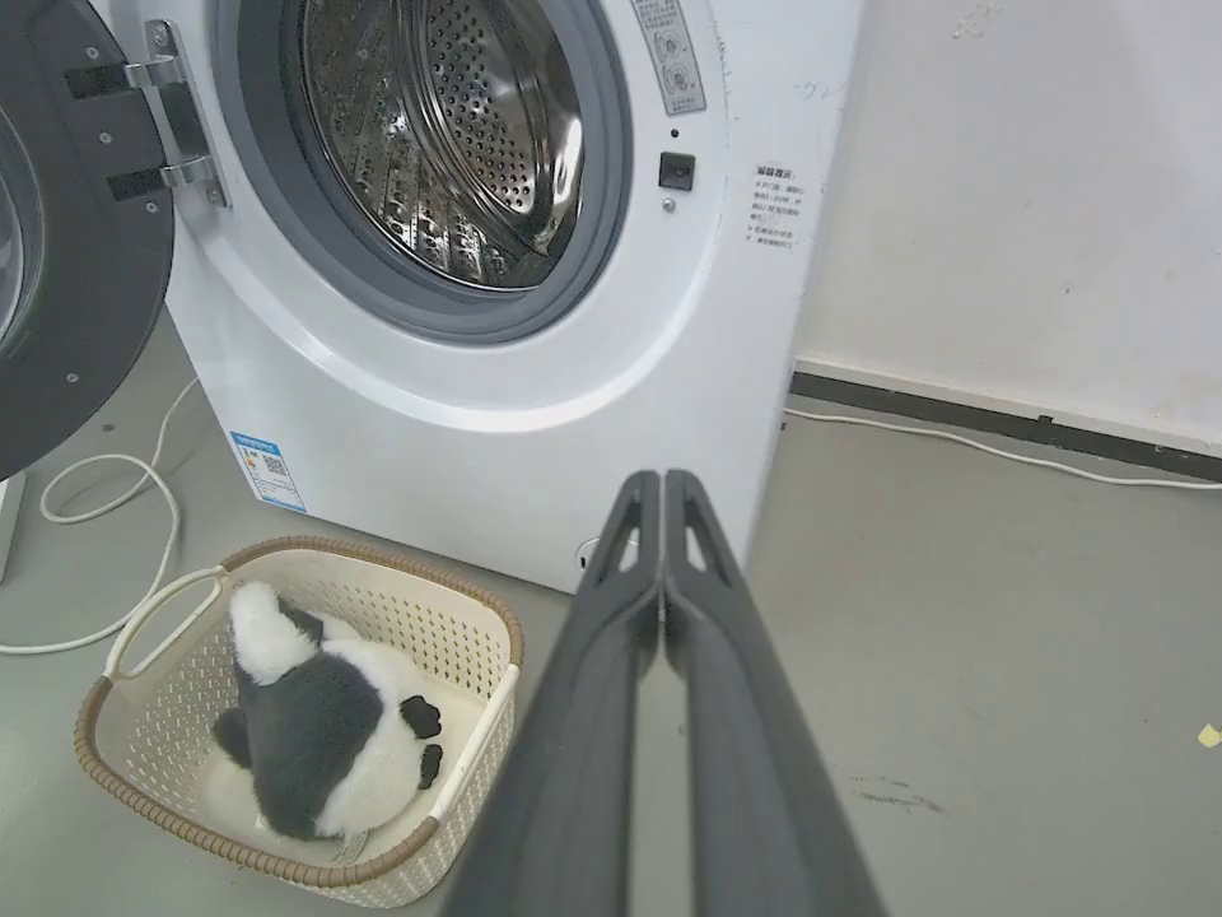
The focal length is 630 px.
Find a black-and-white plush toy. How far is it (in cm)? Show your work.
Pixel: (330, 727)
Edges: (315, 838), (343, 621)
Span in the image = √((343 − 315)² + (838 − 621)²) = 219 px
Actual span ≈ 17.5 cm
Distance = focal length × actual span ÷ span in the image = 630 × 17.5 ÷ 219 = 50.3 cm
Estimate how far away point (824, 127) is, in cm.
34.3
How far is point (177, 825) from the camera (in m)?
0.39
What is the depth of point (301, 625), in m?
0.54
